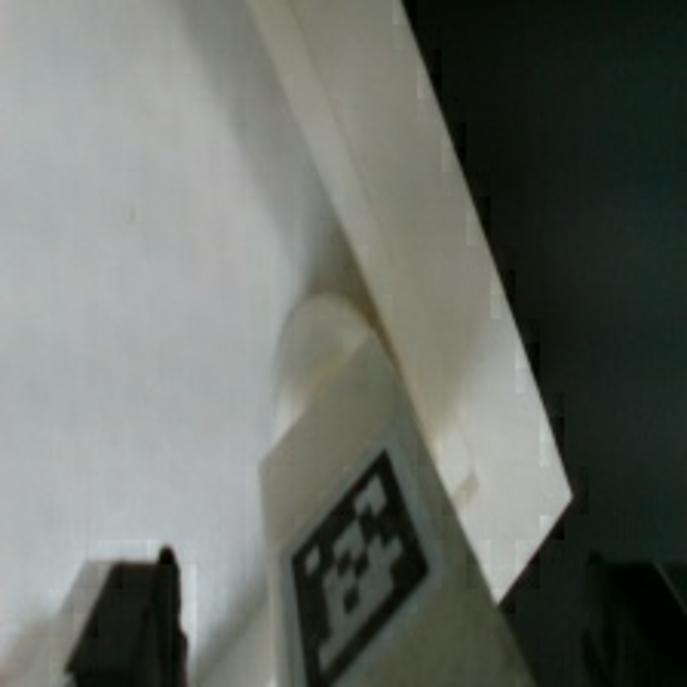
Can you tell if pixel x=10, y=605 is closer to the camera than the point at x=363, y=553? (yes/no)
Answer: no
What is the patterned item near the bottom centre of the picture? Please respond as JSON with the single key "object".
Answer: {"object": "square black-and-white fiducial marker"}
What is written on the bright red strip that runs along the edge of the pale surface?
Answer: The strip along the edge is not red but off-white, and no writing is visible on it.
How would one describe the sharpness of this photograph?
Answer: Soft and somewhat blurry
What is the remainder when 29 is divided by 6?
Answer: Five
